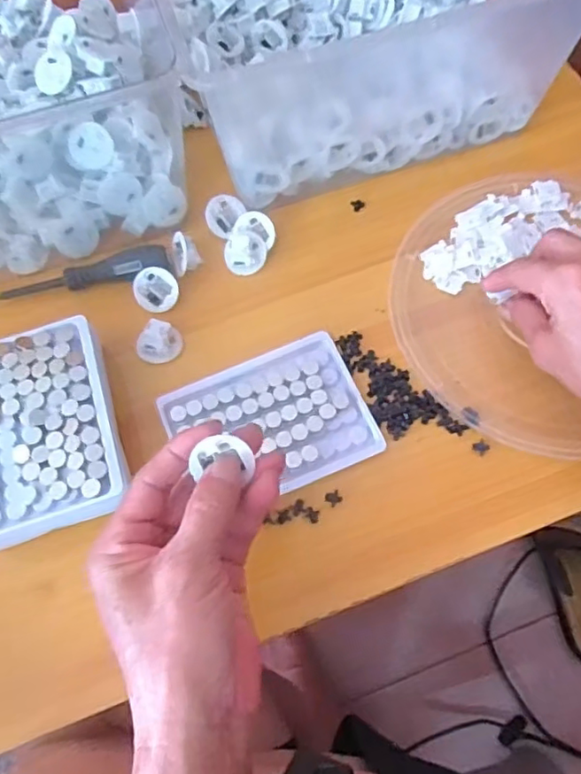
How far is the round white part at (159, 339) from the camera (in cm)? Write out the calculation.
Edge pixels: (136, 343), (184, 343)
Physical size ≈ 3.4 cm
Apparent size = 184 − 136 = 48 px
Focal length ≈ 590 px
Distance from the camera = focal length × physical size ÷ apparent size = 590 × 3.4 ÷ 48 = 41.8 cm
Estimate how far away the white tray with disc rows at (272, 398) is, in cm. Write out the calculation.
Edge pixels: (168, 437), (344, 363)
Physical size ≈ 12.7 cm
Apparent size = √((344 − 168)² + (437 − 363)²) = 191 px
Distance from the camera = focal length × physical size ÷ apparent size = 590 × 12.7 ÷ 191 = 39.2 cm
